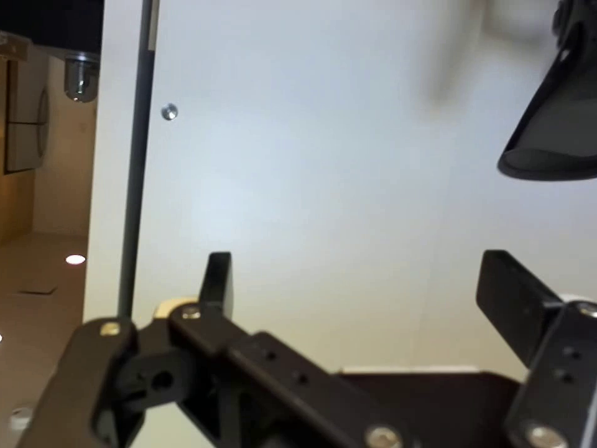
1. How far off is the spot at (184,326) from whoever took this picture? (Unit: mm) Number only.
107
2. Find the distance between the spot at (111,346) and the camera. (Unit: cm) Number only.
9.9
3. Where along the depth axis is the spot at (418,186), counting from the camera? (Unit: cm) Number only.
189.5
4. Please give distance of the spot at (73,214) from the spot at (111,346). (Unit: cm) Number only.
499.2
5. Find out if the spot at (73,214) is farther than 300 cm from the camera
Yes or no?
yes
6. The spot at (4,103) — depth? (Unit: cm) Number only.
398.5
